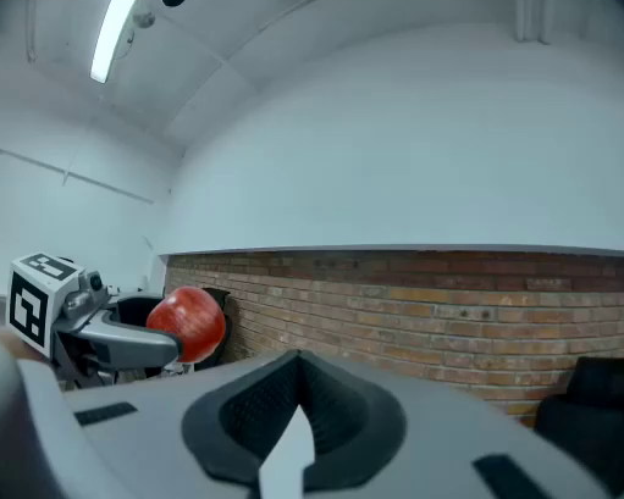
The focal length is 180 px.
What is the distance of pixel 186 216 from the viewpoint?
1.642m

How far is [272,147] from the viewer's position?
1.069 meters

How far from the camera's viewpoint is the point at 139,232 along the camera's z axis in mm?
1982

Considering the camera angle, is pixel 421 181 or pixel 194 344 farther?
pixel 421 181

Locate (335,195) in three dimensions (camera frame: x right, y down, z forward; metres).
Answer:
(0.096, -0.225, 0.758)

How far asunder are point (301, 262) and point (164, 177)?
8.876 ft

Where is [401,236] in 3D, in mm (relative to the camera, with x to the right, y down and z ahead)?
(300, -48, 588)

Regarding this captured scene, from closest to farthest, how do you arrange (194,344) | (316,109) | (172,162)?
(194,344), (316,109), (172,162)

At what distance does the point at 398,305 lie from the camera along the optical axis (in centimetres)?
66.3

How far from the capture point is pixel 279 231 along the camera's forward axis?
88.8 cm

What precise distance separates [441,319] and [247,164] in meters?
1.391

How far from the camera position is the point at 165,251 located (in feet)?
6.155

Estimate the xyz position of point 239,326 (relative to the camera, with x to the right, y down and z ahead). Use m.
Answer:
(-0.478, 0.504, 1.110)

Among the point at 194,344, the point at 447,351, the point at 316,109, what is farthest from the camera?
the point at 316,109

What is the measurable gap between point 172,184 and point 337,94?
8.479 ft

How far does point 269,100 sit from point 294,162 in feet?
2.894

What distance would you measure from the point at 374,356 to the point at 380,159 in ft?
2.624

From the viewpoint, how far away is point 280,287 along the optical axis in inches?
39.23

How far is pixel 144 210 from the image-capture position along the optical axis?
6.659 ft

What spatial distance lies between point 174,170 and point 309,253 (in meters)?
2.770

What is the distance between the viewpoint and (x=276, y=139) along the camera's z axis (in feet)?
3.517

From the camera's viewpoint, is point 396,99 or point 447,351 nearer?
point 447,351

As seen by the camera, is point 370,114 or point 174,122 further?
point 174,122
